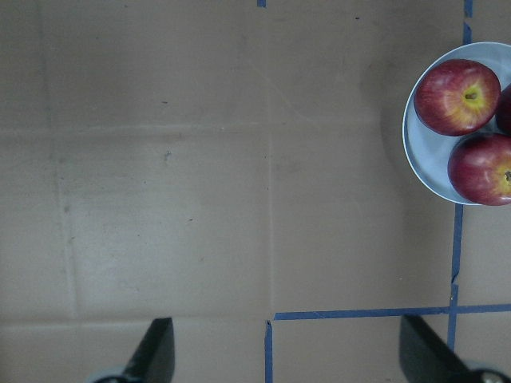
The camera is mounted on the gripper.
Getting the fingertips onto the plate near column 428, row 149 requires moving 19.0 centimeters right, 7.9 centimeters up and 29.4 centimeters forward.
Straight-line range from the fingertips to the apple near column 457, row 95: 32.0 centimeters.
